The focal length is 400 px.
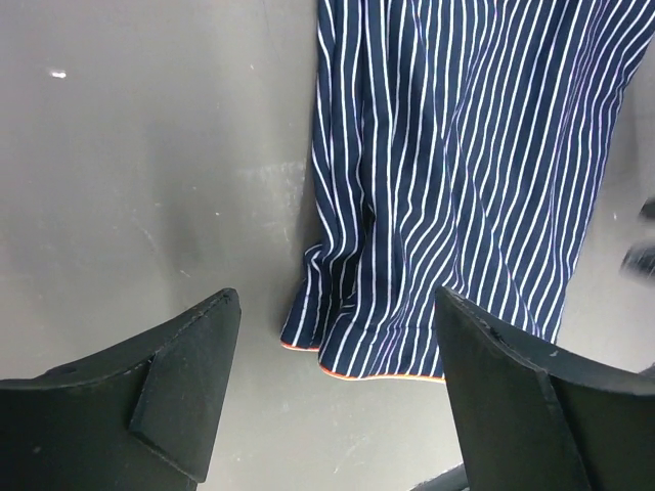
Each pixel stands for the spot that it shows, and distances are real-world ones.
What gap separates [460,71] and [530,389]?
0.162 meters

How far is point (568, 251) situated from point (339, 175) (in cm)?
14.9

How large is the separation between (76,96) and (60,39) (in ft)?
0.061

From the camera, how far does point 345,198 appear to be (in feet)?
0.584

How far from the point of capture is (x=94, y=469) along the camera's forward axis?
6.7 centimetres

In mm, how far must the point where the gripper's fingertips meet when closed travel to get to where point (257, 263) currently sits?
41

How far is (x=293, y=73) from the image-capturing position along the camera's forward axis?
0.545 feet

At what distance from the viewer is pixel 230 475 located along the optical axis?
0.588 feet

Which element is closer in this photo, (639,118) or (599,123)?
(599,123)

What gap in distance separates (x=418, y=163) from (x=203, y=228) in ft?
0.321

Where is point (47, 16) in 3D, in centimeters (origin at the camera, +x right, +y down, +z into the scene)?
(-9.5, -7.7, 13.2)

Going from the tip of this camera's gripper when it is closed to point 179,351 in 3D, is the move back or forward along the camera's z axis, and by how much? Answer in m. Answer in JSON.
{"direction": "back", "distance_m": 0.054}

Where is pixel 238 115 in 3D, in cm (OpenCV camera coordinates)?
(-3.8, -5.3, 16.0)

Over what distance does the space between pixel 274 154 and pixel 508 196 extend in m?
0.129

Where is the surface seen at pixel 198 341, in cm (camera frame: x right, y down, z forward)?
(-3.6, 2.6, 10.7)

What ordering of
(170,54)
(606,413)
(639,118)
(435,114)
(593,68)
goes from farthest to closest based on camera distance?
(639,118) → (593,68) → (435,114) → (170,54) → (606,413)

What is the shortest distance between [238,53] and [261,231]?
0.071 m

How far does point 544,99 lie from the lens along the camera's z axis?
0.704 ft

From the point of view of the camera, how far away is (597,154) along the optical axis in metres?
0.232

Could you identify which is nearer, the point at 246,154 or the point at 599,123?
the point at 246,154

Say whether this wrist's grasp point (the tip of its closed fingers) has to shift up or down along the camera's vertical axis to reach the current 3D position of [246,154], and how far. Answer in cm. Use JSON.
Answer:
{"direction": "up", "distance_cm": 5.6}

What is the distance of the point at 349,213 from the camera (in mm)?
179

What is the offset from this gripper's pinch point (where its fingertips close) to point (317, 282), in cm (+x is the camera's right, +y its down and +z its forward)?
(-0.8, -0.3, 2.9)

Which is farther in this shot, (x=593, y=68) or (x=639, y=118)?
(x=639, y=118)

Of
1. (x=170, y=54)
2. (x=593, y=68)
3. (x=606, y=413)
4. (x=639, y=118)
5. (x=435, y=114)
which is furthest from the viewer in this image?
(x=639, y=118)

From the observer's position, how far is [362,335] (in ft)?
0.571

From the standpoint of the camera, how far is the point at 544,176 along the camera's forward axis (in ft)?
0.721
